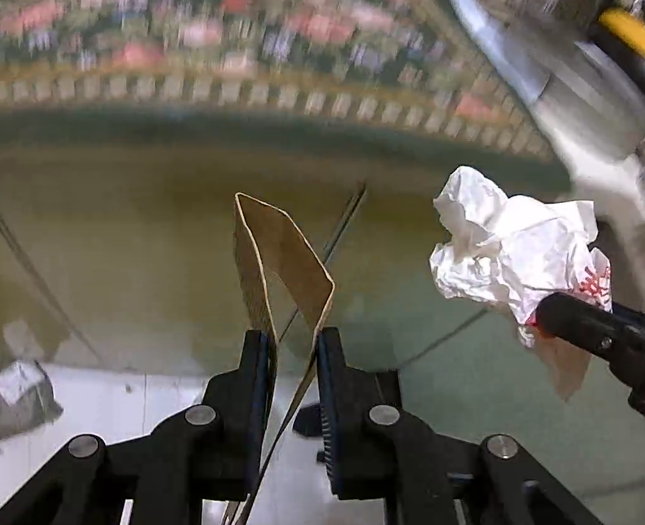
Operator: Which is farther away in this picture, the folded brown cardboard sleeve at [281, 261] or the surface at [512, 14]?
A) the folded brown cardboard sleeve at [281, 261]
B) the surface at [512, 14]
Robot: B
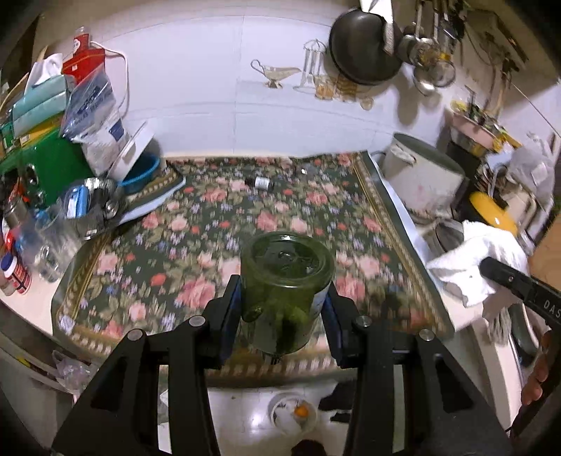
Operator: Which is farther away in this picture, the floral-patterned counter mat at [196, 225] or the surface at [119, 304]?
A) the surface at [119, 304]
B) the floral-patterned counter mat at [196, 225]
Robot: B
